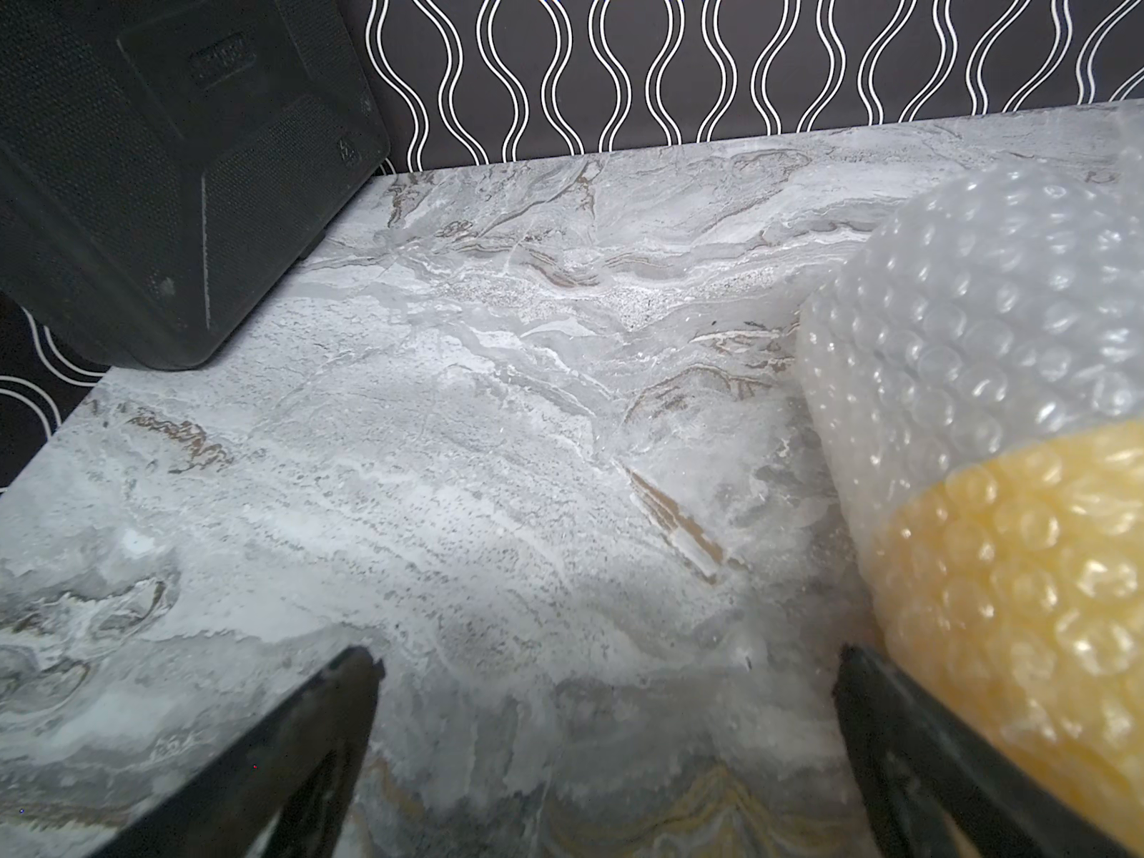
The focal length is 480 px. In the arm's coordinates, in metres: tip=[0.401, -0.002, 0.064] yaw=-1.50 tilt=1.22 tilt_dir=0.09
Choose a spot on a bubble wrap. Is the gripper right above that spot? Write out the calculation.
Bubble wrap: pixel (1059, 442)
Where the gripper would land: (629, 745)
Gap right in the picture ≈ 0.086 m
Gap up in the picture ≈ 0.029 m
Picture right, in the arm's axes = (cos(yaw), sin(yaw)) = (cos(-1.50), sin(-1.50)) = (0.071, -0.997)
Picture up, in the arm's axes = (-sin(yaw), cos(yaw)) = (0.997, 0.071)
Move = gap right × picture right + gap up × picture up = 0.086 × (0.071, -0.997) + 0.029 × (0.997, 0.071) = (0.035, -0.084) m
Goal = tip + move = (0.401, -0.002) + (0.035, -0.084) = (0.436, -0.086) m
Length of the move = √(0.035² + (-0.084)²) = 0.091 m
Lined up (within 0.02 m)? 0.091 ≥ 0.02, so no
